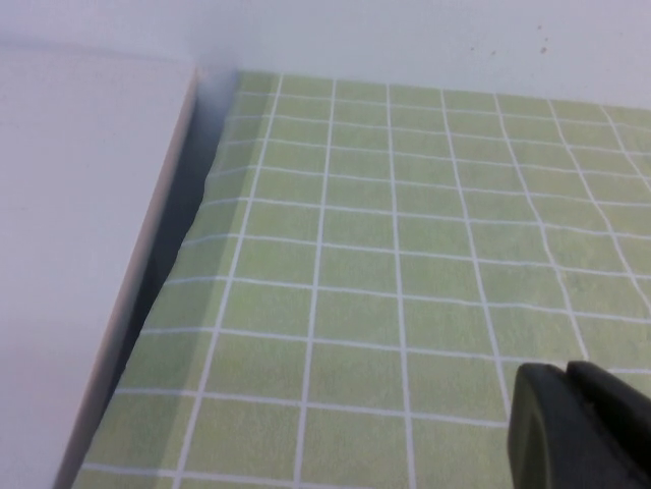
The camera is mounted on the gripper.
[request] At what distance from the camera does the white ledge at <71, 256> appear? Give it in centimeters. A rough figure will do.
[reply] Roughly 38 centimetres from the viewpoint.
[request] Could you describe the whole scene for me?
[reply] A green tiled surface with pale grout lines fills most of the view, with a plain whitish surface along the left side and another pale area across the top. A dark gripper part pokes in at the lower right corner. Nothing appears to be resting on the tiles.
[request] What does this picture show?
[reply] It shows an empty surface of green tiles with light grout lines, bordered by pale surfaces, with part of a dark gripper in the lower right corner.
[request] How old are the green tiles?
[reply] I can't tell from the photo.
